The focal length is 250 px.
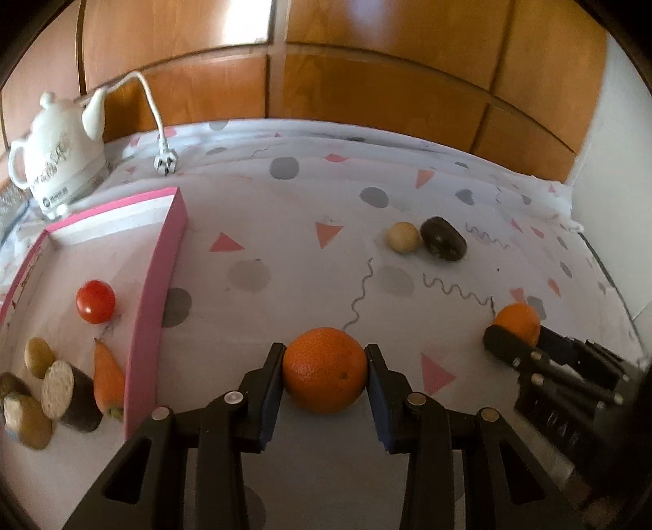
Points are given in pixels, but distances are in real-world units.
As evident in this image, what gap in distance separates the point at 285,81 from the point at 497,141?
0.42m

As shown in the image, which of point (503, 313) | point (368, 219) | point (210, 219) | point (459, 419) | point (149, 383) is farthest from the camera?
point (368, 219)

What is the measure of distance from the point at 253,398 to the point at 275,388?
14 millimetres

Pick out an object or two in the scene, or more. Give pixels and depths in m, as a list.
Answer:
- pink tray (152, 310): 0.109 m
- orange (325, 370): 0.093 m

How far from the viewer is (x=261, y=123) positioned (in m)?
0.31

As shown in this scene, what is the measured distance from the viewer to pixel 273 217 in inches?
8.00

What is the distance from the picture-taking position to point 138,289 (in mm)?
134

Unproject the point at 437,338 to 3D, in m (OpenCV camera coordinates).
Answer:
(0.074, 0.035, 0.148)

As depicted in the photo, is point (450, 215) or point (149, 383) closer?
point (149, 383)

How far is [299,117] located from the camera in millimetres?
337

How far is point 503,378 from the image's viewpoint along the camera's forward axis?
0.13 m

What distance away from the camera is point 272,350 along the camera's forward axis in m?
0.11

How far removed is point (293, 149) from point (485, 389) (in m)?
0.33

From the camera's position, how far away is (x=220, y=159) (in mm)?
273

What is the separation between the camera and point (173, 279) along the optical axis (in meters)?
0.15

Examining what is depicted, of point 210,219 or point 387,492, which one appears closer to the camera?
point 387,492

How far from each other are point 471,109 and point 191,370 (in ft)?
1.76

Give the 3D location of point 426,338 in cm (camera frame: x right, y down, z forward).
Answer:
(6.5, 3.5, 14.6)
